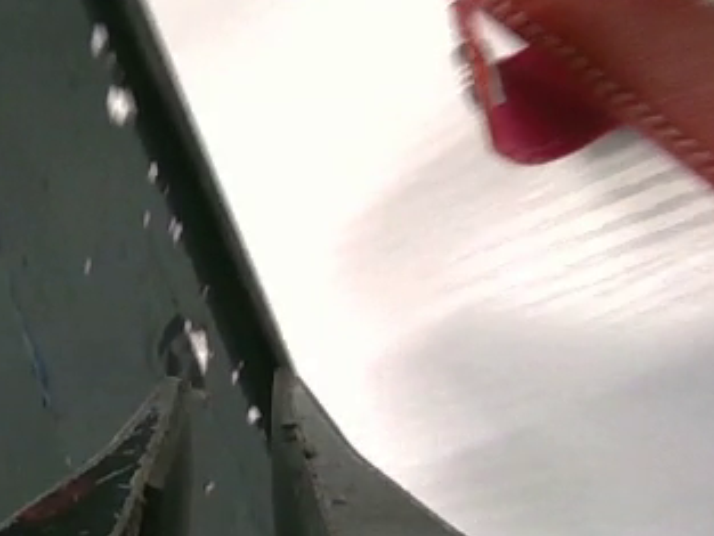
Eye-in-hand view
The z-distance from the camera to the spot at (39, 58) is 233 mm.
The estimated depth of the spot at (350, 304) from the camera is 190 mm.
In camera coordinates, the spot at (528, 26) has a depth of 148 mm.
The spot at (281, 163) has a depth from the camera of 196 mm.
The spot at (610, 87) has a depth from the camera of 143 mm.
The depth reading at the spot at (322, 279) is 193 mm.
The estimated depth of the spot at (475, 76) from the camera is 160 mm.
